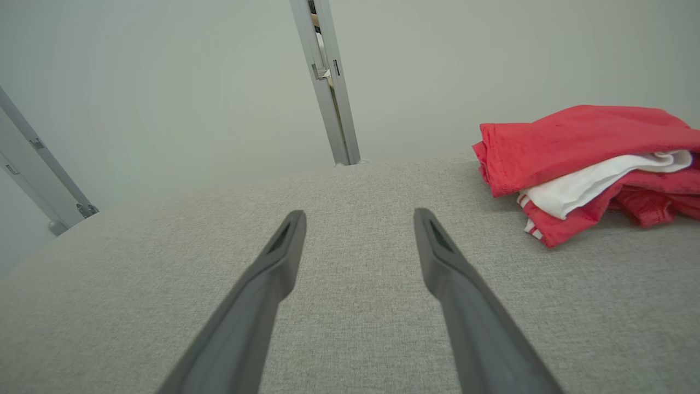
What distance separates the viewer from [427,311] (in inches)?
7.81

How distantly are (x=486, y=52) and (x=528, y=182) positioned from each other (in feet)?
1.56

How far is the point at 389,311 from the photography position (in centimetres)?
20.5

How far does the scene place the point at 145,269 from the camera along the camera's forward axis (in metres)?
0.32

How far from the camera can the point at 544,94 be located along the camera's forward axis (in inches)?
24.12

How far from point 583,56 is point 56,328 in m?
0.98

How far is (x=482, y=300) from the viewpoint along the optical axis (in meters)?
0.07

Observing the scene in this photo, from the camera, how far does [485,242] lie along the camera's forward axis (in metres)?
0.24

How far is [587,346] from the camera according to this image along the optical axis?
0.16 metres

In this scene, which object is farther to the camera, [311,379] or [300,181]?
[300,181]

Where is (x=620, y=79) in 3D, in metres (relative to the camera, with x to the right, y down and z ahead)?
(0.606, -0.259, 0.572)

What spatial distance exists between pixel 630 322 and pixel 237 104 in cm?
80.3

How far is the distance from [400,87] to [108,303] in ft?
2.13

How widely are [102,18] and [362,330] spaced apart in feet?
3.10

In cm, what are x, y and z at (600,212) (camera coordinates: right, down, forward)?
(19.5, 1.4, 20.4)

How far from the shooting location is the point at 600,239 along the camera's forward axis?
0.712 feet

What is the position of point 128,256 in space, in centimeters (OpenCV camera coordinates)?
(-29.3, 8.1, 35.1)

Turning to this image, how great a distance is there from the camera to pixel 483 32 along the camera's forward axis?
564 millimetres

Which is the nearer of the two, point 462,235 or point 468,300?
point 468,300

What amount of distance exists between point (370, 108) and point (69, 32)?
0.83 meters

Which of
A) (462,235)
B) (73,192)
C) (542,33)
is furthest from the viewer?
(73,192)

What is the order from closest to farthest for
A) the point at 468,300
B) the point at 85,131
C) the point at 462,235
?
1. the point at 468,300
2. the point at 462,235
3. the point at 85,131

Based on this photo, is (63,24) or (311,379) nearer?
(311,379)
